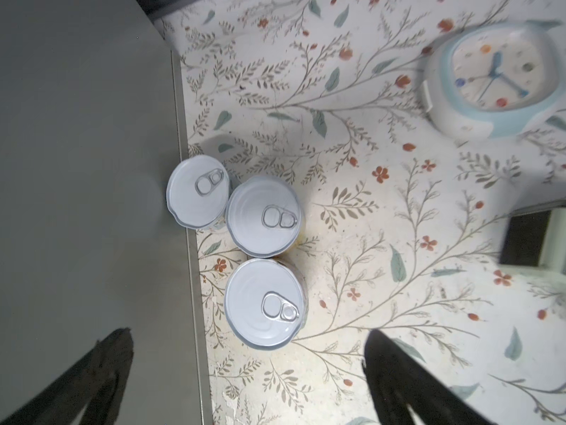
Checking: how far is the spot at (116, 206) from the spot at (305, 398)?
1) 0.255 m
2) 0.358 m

1

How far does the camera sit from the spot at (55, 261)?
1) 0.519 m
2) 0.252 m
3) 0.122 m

3

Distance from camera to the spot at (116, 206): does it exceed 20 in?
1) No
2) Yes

1

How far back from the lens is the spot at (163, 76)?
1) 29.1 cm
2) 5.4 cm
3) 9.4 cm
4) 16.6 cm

1

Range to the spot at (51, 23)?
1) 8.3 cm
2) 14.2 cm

2

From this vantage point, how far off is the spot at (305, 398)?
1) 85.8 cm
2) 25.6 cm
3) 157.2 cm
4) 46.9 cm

2

